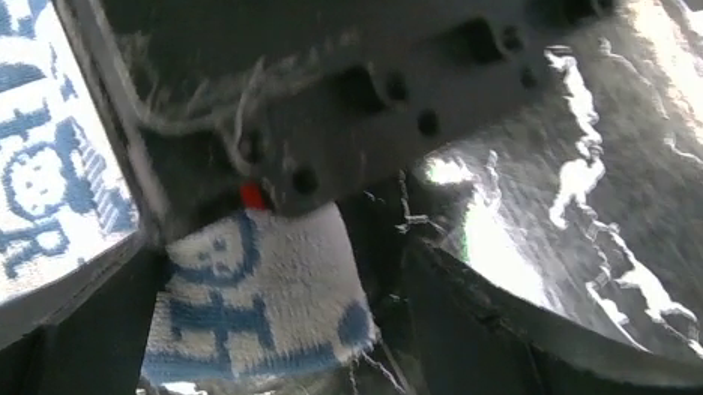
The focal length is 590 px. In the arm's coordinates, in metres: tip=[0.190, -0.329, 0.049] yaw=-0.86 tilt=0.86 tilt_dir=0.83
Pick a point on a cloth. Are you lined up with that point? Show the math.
Cloth: at (20, 192)
Going straight down, the gripper lands at: (280, 255)
Error right in the image ≈ -0.092 m
Error up in the image ≈ 0.013 m
Image right, in the arm's axes = (cos(yaw), sin(yaw)) = (cos(-0.86), sin(-0.86)) = (0.652, -0.758)
Image up, in the arm's axes = (-sin(yaw), cos(yaw)) = (0.758, 0.652)
Move = error right × image right + error up × image up = -0.092 × (0.652, -0.758) + 0.013 × (0.758, 0.652) = (-0.050, 0.078) m
Goal = tip + move = (0.190, -0.329) + (-0.050, 0.078) = (0.140, -0.251) m
Length of the move = √((-0.050)² + 0.078²) = 0.093 m
Lined up (within 0.02 m)? 0.093 ≥ 0.02, so no
